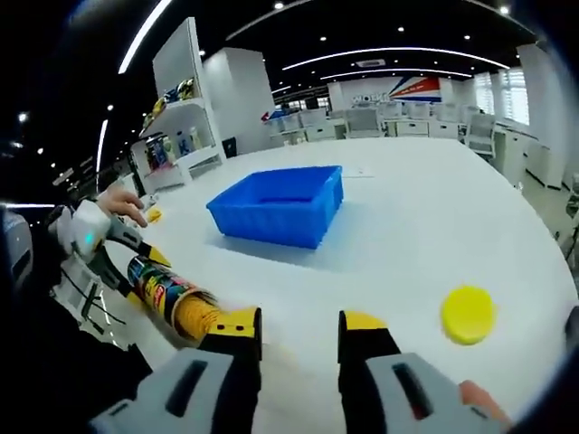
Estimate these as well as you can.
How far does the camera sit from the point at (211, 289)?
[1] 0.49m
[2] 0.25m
2

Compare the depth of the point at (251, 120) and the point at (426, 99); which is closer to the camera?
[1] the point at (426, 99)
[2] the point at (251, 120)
2

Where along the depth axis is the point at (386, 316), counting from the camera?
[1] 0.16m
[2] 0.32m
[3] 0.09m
1

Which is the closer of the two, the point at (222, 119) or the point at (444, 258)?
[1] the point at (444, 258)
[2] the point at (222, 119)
1

